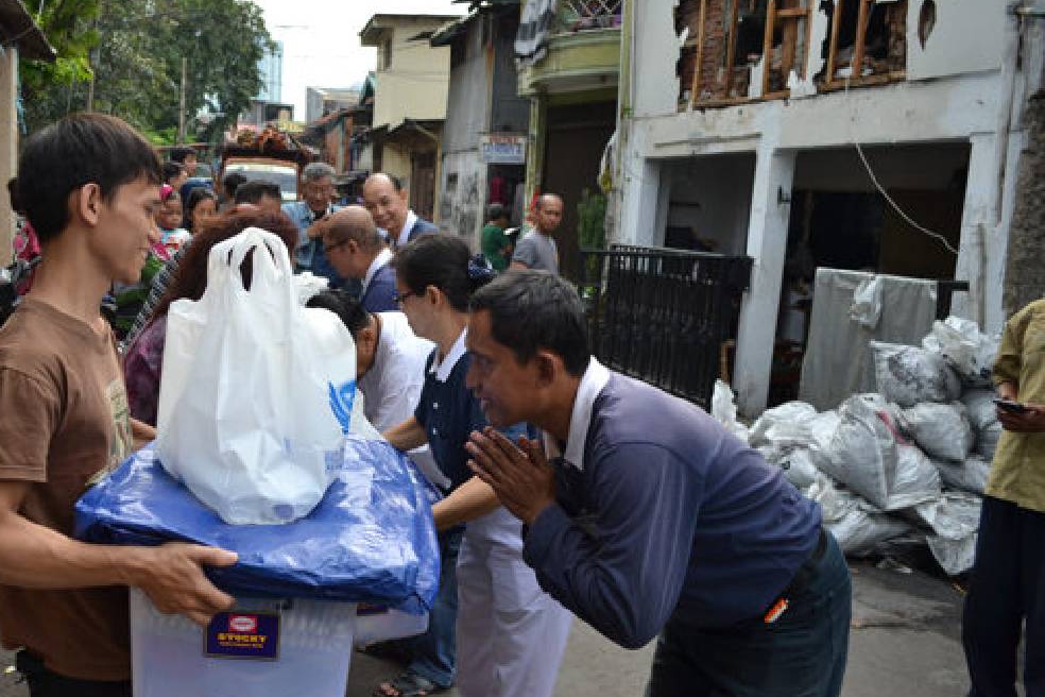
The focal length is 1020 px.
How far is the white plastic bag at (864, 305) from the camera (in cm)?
705.9
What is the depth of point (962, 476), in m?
5.734
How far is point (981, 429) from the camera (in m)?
5.785
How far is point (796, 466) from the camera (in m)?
6.293
